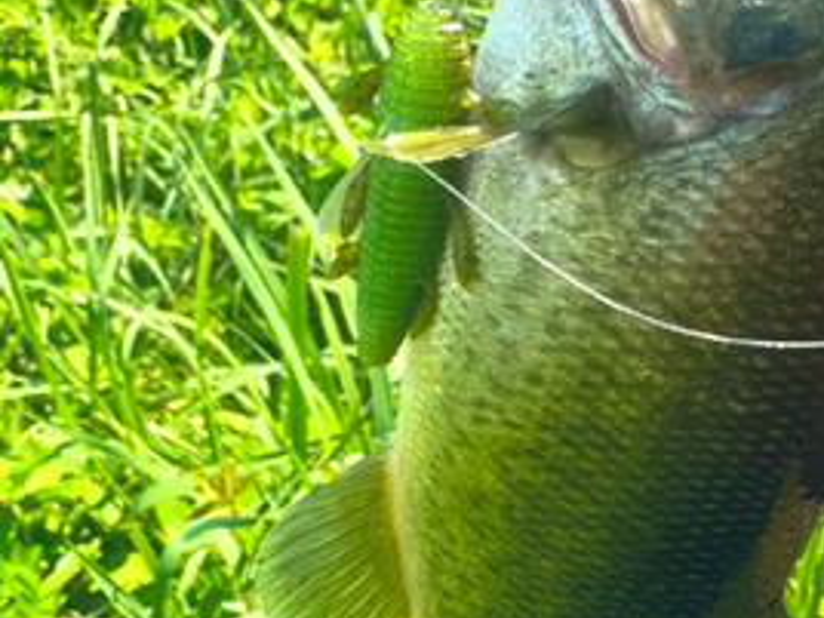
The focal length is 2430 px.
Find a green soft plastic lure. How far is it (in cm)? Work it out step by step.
Location: (410, 189)
Opposite edges: (379, 364), (435, 19)
Apparent size = √((435 − 379)² + (364 − 19)²) = 350 px
True size ≈ 7.0 cm
Distance = focal length × true size / apparent size = 2430 × 7.0 / 350 = 48.6 cm
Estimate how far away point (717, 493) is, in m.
0.472
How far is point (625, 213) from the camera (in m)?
0.469
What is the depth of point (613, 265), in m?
0.469
